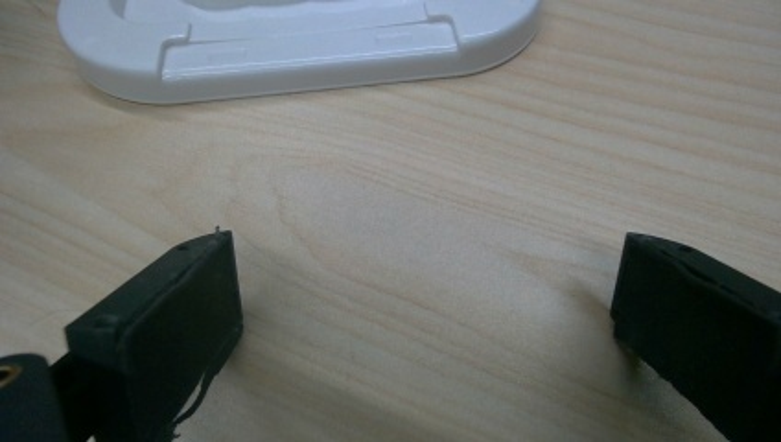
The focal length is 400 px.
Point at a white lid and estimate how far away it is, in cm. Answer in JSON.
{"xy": [295, 46], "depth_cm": 12.8}
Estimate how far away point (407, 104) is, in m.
0.13
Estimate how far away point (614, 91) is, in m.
0.13
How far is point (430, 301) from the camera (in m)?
0.10
